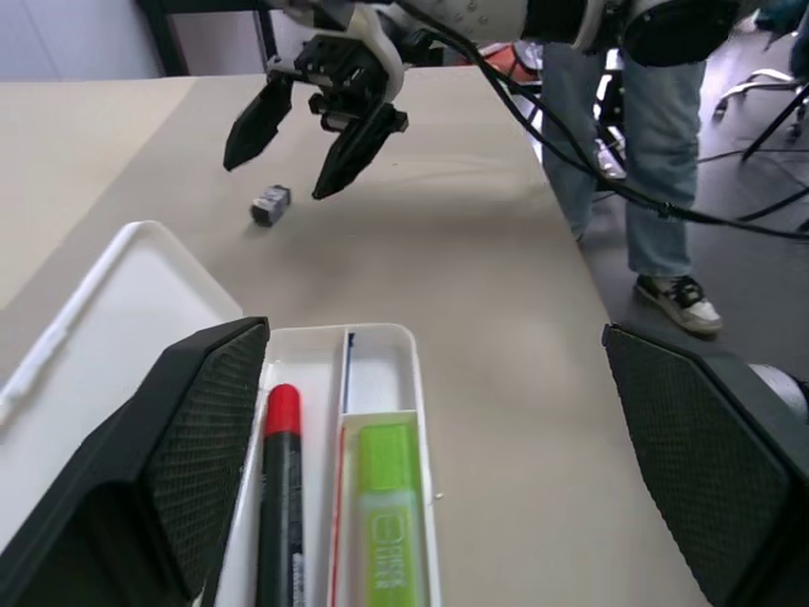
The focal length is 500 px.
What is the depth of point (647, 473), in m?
0.08
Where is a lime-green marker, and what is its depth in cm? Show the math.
Location: (388, 452)
Edge pixels: (362, 517), (419, 514)
Size in pixels = sqrt((419 - 362)**2 + (517 - 514)**2) = 57 px
Actual size ~ 2.3 cm
Distance = focal length * actual size / size in pixels = 500 * 2.3 / 57 = 20.2 cm
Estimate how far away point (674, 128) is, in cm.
94.8
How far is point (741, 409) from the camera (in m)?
0.06
